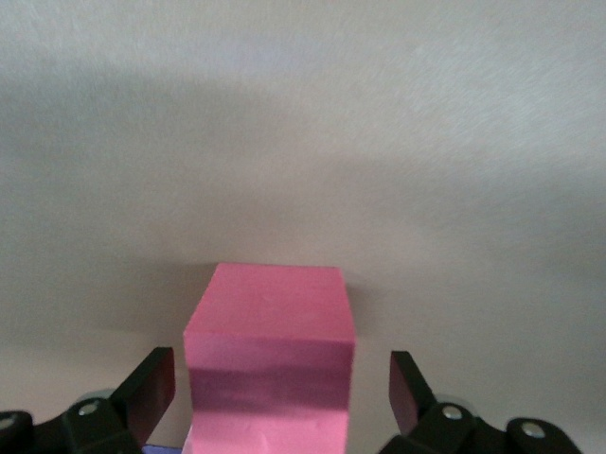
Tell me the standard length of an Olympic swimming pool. An Olympic swimming pool is 50 metres long.
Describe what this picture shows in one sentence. A pink block sits between the two black jaws of a gripper against a plain, pale surface.
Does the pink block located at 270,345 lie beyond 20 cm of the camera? No.
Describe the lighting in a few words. Dim and uneven, with soft shadows
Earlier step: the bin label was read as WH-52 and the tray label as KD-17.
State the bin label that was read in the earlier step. The bin label was read as WH-52.
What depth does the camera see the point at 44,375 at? From the lens, the point at 44,375 is about 19.6 cm away.
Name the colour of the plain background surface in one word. Grey
